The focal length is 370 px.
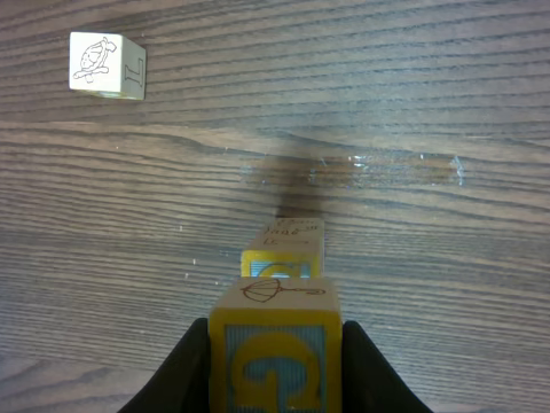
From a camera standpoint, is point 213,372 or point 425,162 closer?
point 213,372

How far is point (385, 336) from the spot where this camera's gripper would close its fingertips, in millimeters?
156

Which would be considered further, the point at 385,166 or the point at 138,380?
the point at 138,380

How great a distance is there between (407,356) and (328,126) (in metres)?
0.149

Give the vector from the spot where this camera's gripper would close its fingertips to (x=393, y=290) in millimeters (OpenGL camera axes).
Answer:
(69, -17, -130)

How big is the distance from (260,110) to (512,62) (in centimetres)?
14.5

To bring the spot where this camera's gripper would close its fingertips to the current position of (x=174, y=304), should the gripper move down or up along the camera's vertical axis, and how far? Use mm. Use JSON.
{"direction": "down", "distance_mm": 30}

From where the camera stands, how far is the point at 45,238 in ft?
0.830

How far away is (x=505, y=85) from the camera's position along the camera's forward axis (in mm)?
203

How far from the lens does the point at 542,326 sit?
0.214 meters

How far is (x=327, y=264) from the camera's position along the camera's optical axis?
22.8cm

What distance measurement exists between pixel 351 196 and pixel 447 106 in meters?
0.075

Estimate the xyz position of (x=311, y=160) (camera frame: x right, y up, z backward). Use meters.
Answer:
(0.022, 0.028, -0.223)

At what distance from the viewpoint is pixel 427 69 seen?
8.17 inches

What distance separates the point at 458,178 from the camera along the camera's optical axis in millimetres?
212

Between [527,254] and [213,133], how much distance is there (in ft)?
0.656

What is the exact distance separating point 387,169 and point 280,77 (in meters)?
0.084

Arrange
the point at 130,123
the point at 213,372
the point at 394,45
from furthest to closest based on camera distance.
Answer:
the point at 130,123, the point at 394,45, the point at 213,372

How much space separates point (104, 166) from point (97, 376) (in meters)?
0.144

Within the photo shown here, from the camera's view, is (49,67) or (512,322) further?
(49,67)

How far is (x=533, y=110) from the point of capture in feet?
0.663

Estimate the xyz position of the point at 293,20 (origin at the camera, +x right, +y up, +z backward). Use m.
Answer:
(0.011, 0.109, -0.215)

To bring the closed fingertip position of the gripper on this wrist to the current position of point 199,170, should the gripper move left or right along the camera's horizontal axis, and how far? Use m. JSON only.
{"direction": "left", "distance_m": 0.050}

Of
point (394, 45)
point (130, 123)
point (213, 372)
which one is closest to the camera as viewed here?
point (213, 372)

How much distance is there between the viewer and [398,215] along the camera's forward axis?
0.219 metres

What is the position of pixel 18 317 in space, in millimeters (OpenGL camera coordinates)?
(-178, -77, -263)

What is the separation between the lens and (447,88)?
0.680 ft
